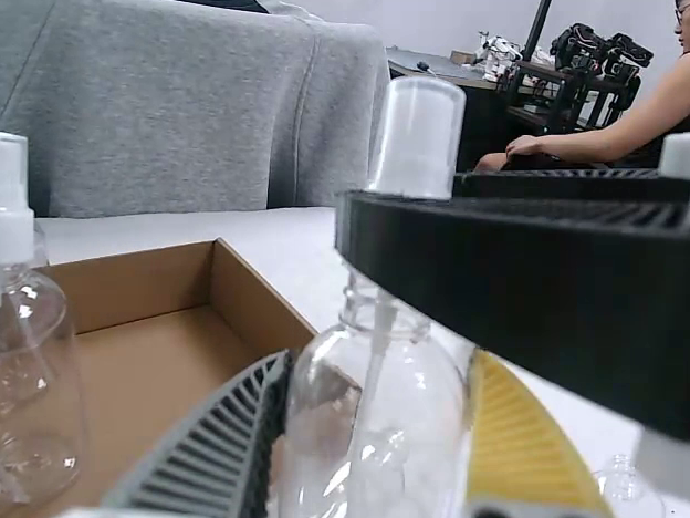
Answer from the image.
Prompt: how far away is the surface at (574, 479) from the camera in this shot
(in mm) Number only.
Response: 82

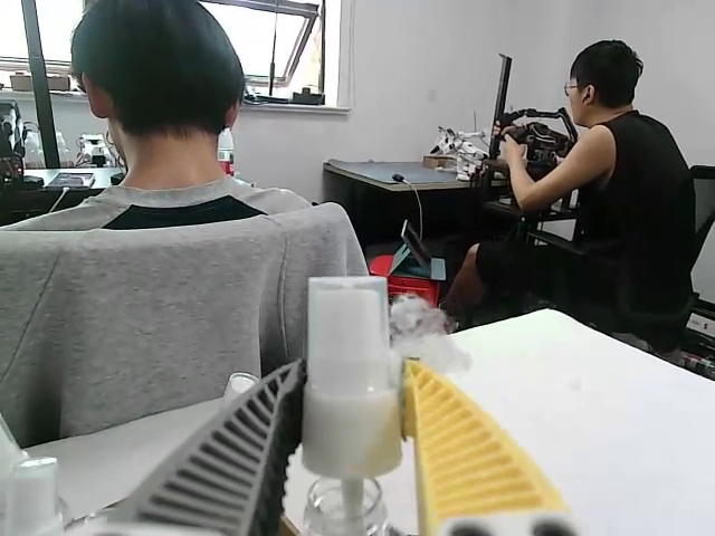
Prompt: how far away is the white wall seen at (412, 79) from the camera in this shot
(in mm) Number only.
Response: 2495

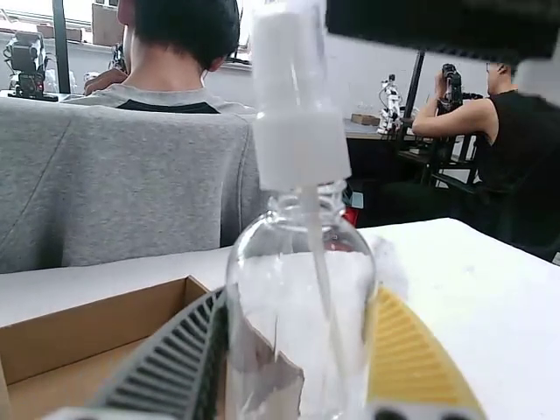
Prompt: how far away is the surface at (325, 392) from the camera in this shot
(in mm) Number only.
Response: 105

